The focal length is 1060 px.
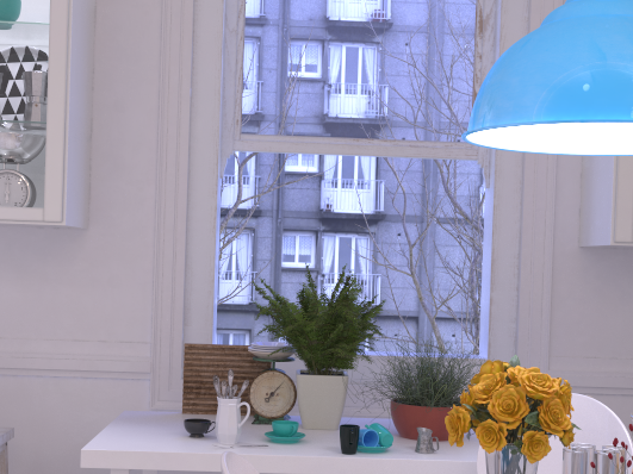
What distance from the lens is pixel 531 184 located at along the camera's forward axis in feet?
12.8

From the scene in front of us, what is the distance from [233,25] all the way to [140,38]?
36 cm

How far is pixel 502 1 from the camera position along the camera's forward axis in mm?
3938

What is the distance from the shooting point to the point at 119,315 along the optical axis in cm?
385

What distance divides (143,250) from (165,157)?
0.35 metres

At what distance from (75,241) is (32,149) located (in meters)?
0.50

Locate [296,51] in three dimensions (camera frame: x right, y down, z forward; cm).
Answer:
(-8, -70, 403)

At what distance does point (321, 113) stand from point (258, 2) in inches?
18.9

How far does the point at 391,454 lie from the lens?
291cm

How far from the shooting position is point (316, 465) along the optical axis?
2838 millimetres

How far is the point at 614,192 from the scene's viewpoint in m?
3.51

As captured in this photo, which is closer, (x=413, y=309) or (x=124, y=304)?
(x=124, y=304)

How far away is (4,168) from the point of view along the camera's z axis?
3452mm

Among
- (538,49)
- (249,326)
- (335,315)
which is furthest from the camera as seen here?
(249,326)

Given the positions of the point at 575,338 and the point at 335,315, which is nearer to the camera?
the point at 335,315

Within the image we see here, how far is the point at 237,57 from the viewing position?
158 inches

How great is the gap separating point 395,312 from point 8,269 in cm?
378

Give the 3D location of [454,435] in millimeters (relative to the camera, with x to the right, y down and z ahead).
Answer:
(259, 372, 1966)

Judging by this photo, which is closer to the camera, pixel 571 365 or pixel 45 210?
pixel 45 210

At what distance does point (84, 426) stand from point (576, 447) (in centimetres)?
230

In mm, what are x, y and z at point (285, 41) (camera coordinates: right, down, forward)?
(-117, -740, 4029)

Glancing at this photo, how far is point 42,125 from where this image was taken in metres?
3.46

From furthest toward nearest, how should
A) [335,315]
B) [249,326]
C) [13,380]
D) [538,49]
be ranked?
[249,326], [13,380], [335,315], [538,49]
